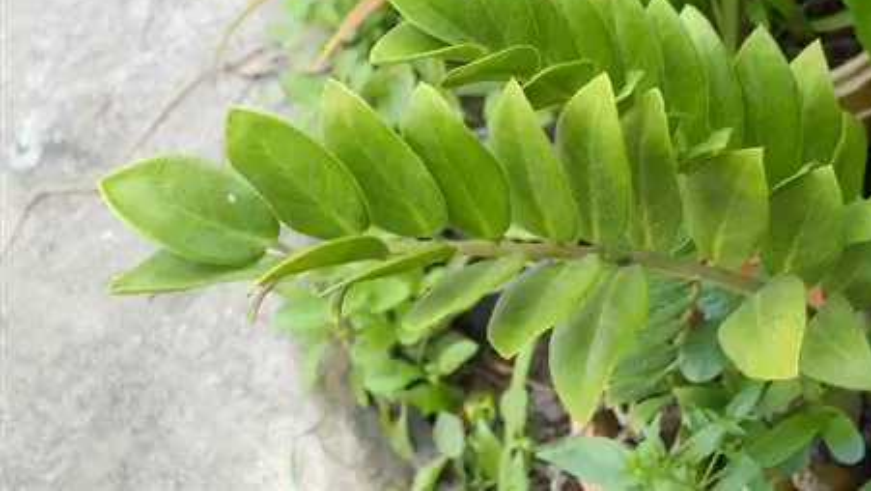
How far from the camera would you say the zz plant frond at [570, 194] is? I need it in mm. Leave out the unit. 989
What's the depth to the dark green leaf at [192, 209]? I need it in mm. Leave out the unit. 940
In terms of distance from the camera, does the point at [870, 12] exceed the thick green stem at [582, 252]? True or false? true
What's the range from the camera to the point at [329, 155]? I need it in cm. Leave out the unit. 95.1
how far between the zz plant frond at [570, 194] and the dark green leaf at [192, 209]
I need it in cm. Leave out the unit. 17.0
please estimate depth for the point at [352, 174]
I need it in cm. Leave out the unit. 96.8
